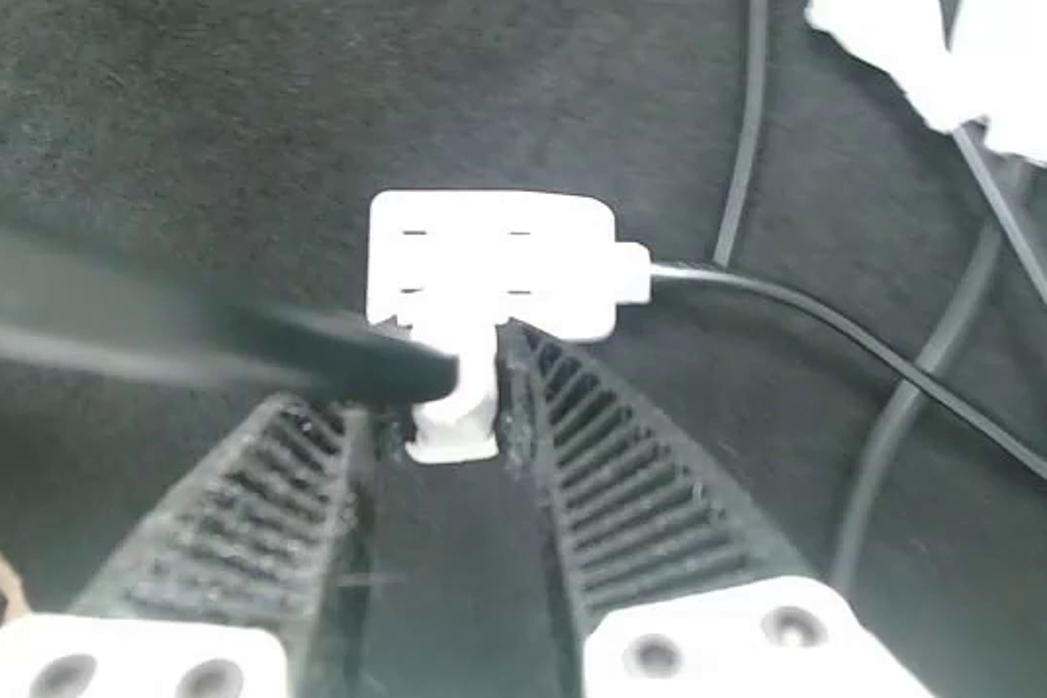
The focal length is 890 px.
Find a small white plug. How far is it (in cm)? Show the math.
Pixel: (879, 8)
Edges: (840, 42), (939, 6)
Size in the image = sqrt((939 - 840)**2 + (42 - 6)**2) = 105 px
Physical size ~ 2.3 cm
Depth = focal length * physical size / size in the image = 890 * 2.3 / 105 = 19.5 cm
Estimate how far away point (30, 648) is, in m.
0.073
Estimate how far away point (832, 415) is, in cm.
19.2
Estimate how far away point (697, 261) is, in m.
0.197
